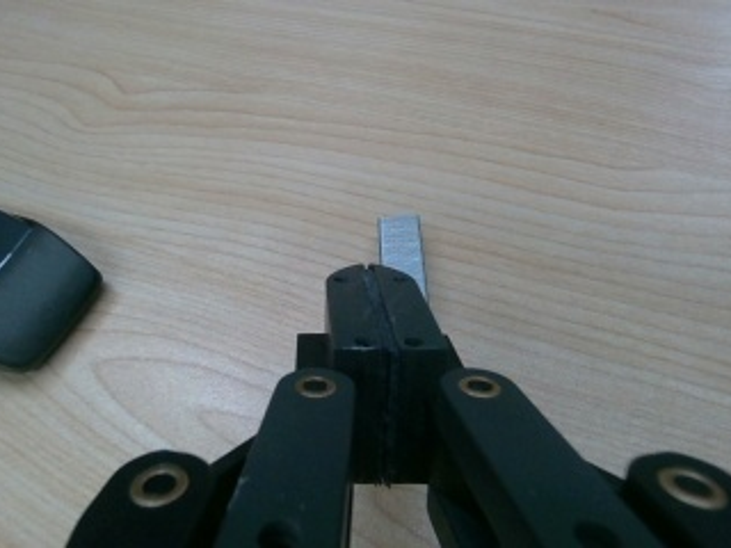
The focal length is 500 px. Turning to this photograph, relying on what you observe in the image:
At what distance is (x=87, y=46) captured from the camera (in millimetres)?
253

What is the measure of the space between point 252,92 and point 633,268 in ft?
0.541

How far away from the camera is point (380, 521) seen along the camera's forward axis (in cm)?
11.7

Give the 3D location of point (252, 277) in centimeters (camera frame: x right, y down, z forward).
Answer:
(-3.7, 0.1, 16.0)

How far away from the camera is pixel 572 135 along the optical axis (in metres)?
0.187

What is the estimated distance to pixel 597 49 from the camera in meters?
0.215

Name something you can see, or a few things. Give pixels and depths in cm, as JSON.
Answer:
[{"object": "thin grey staple strip", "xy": [405, 243], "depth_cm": 15.1}]

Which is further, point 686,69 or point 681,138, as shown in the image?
point 686,69

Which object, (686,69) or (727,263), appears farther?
(686,69)

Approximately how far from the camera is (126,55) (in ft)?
0.801

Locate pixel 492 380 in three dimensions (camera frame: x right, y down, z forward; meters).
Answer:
(0.018, 0.015, 0.074)

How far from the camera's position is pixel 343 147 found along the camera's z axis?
192 mm

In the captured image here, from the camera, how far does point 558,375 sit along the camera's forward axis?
0.135 meters

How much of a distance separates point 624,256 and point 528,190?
1.44 inches

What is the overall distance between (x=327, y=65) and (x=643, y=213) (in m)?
0.143

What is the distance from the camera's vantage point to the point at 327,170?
18.6 centimetres

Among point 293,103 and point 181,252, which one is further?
point 293,103

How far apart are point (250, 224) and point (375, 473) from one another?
0.114 meters
